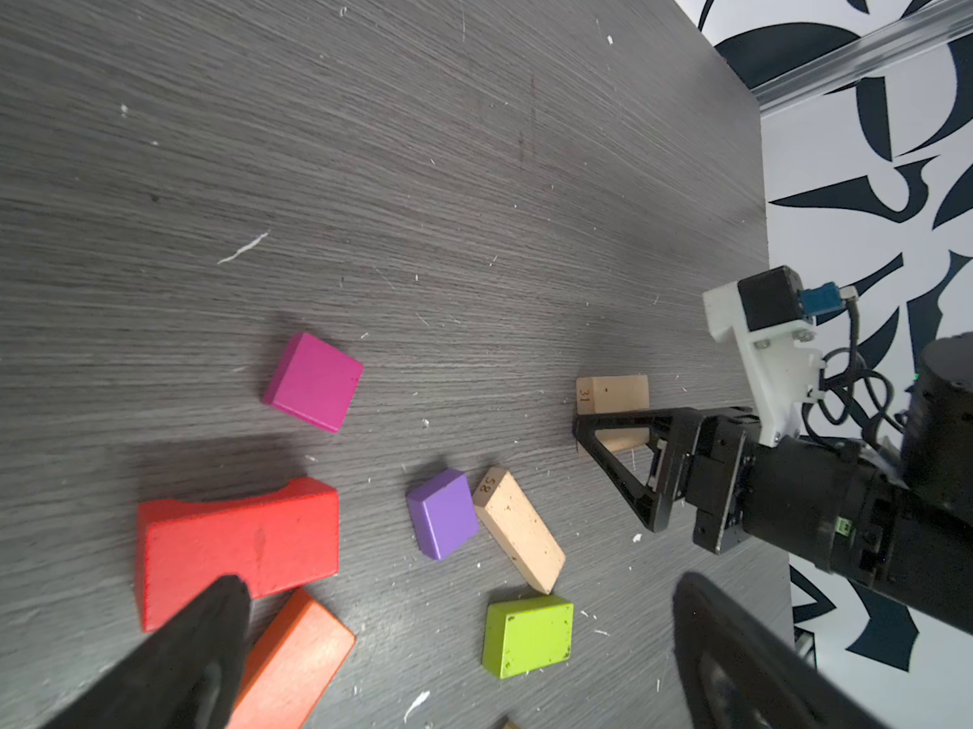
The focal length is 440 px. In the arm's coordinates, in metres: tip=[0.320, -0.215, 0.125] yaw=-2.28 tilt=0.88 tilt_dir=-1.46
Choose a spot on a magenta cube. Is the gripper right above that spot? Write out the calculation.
Magenta cube: at (310, 391)
Going straight down, the gripper lands at: (305, 529)
Error right in the picture ≈ 0.005 m
Error up in the picture ≈ 0.046 m
Picture right, in the arm's axes = (cos(yaw), sin(yaw)) = (cos(-2.28), sin(-2.28)) = (-0.651, -0.759)
Picture up, in the arm's axes = (-sin(yaw), cos(yaw)) = (0.759, -0.651)
Move = error right * picture right + error up * picture up = 0.005 * (-0.651, -0.759) + 0.046 * (0.759, -0.651) = (0.032, -0.034) m
New position = tip + move = (0.320, -0.215) + (0.032, -0.034) = (0.352, -0.249) m
Length of the move = sqrt(0.032^2 + (-0.034)^2) = 0.047 m
Lined up (within 0.02 m)? 0.047 >= 0.02, so no
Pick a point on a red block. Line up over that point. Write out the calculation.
Red block: at (267, 538)
Going straight down, the gripper lands at: (305, 529)
Error right in the picture ≈ -0.014 m
Error up in the picture ≈ -0.001 m
Picture right, in the arm's axes = (cos(yaw), sin(yaw)) = (cos(-2.28), sin(-2.28)) = (-0.651, -0.759)
Picture up, in the arm's axes = (-sin(yaw), cos(yaw)) = (0.759, -0.651)
Move = error right * picture right + error up * picture up = -0.014 * (-0.651, -0.759) + (-0.001) * (0.759, -0.651) = (0.008, 0.011) m
New position = tip + move = (0.320, -0.215) + (0.008, 0.011) = (0.328, -0.204) m
Length of the move = sqrt(0.008^2 + 0.011^2) = 0.014 m
Already lined up (within 0.02 m)? 0.014 < 0.02, so yes
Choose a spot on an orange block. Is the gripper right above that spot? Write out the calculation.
Orange block: at (297, 655)
Going straight down, the gripper lands at: (305, 529)
Error right in the picture ≈ 0.004 m
Error up in the picture ≈ -0.046 m
Picture right, in the arm's axes = (cos(yaw), sin(yaw)) = (cos(-2.28), sin(-2.28)) = (-0.651, -0.759)
Picture up, in the arm's axes = (-sin(yaw), cos(yaw)) = (0.759, -0.651)
Move = error right * picture right + error up * picture up = 0.004 * (-0.651, -0.759) + (-0.046) * (0.759, -0.651) = (-0.038, 0.027) m
New position = tip + move = (0.320, -0.215) + (-0.038, 0.027) = (0.282, -0.188) m
Length of the move = sqrt((-0.038)^2 + 0.027^2) = 0.047 m
Lined up (within 0.02 m)? 0.047 >= 0.02, so no
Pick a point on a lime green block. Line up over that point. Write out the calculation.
Lime green block: at (529, 625)
Going straight down, the gripper lands at: (305, 529)
Error right in the picture ≈ 0.136 m
Error up in the picture ≈ -0.073 m
Picture right, in the arm's axes = (cos(yaw), sin(yaw)) = (cos(-2.28), sin(-2.28)) = (-0.651, -0.759)
Picture up, in the arm's axes = (-sin(yaw), cos(yaw)) = (0.759, -0.651)
Move = error right * picture right + error up * picture up = 0.136 * (-0.651, -0.759) + (-0.073) * (0.759, -0.651) = (-0.144, -0.056) m
New position = tip + move = (0.320, -0.215) + (-0.144, -0.056) = (0.176, -0.271) m
Length of the move = sqrt((-0.144)^2 + (-0.056)^2) = 0.155 m
Already lined up (within 0.02 m)? 0.155 >= 0.02, so no
